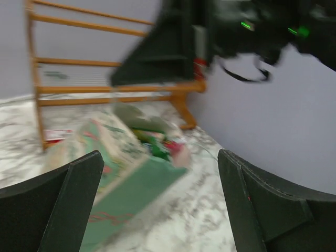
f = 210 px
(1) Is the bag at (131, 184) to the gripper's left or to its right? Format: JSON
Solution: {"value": "left"}
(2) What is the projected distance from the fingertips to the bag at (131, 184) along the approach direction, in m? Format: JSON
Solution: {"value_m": 0.039}
